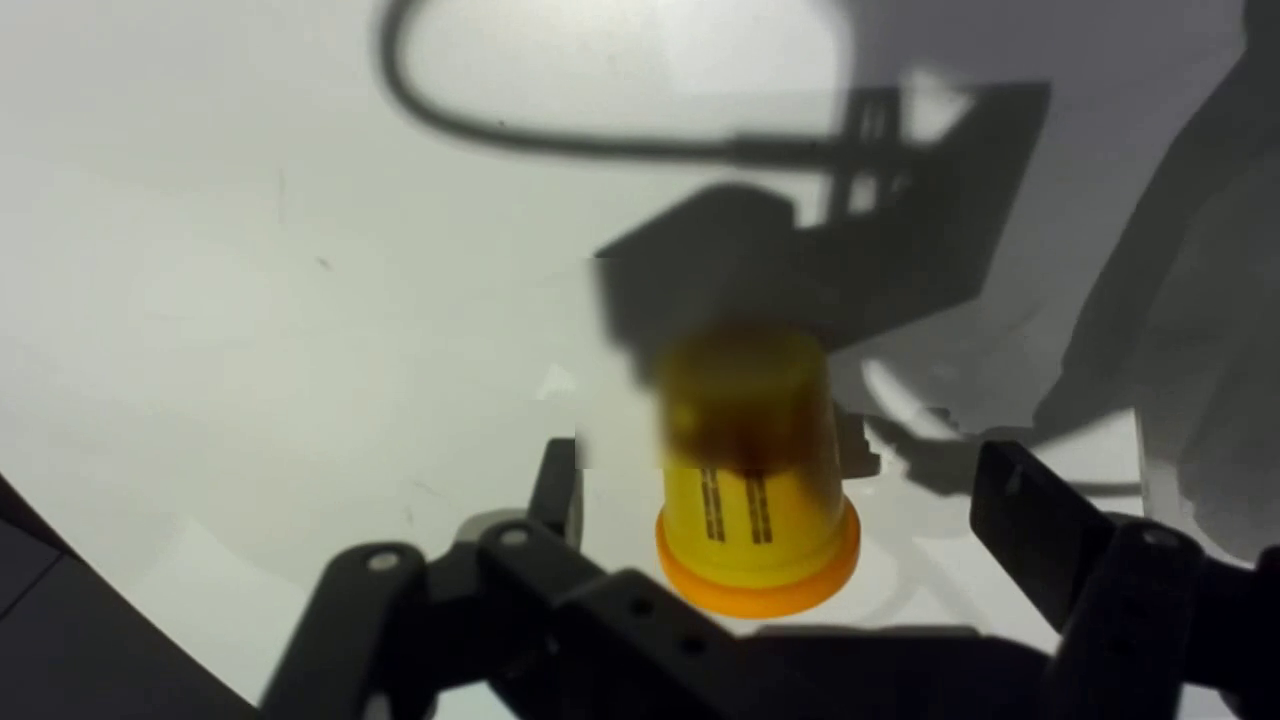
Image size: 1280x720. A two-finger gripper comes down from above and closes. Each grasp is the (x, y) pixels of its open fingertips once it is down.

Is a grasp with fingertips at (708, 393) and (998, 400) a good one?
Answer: No

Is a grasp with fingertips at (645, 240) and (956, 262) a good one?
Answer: No

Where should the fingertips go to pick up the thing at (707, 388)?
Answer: [[624, 435], [893, 456]]

